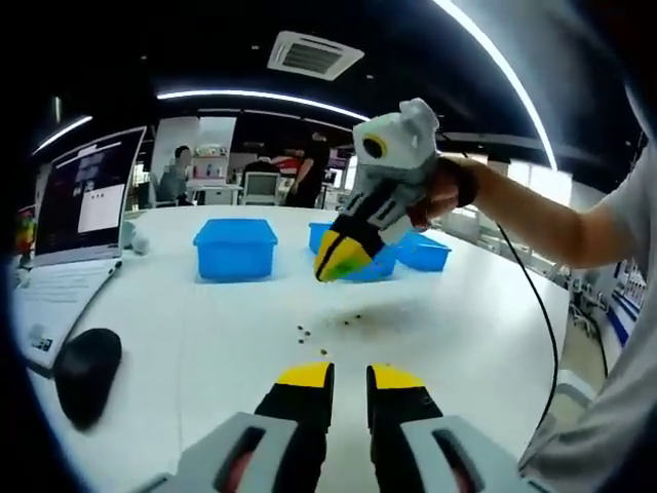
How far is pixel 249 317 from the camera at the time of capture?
0.673 feet

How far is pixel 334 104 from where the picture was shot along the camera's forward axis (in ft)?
10.59

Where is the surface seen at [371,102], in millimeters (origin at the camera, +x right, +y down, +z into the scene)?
(477, -2899, 2992)

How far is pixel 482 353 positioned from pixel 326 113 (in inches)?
197.99

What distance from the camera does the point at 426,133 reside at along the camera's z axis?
16.4 cm

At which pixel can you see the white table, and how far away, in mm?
[206, 348], 149 mm

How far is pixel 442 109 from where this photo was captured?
265.4 cm

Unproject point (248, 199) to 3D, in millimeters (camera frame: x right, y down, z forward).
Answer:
(-1163, -814, 2373)

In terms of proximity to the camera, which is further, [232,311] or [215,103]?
[215,103]

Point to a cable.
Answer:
(543, 308)

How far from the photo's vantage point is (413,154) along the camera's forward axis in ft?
0.56

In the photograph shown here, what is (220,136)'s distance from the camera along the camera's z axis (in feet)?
9.27

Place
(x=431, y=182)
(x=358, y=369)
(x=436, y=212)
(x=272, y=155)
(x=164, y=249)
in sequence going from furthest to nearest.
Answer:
(x=272, y=155)
(x=164, y=249)
(x=436, y=212)
(x=431, y=182)
(x=358, y=369)

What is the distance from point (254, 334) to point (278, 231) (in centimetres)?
42.1

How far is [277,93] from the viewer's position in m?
2.70

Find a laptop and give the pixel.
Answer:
[82,200]

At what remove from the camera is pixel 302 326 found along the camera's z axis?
21.2cm

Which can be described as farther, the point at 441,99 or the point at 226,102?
the point at 226,102

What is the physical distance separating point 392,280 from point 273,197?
2505 millimetres

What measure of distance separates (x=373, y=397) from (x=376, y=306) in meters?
0.20
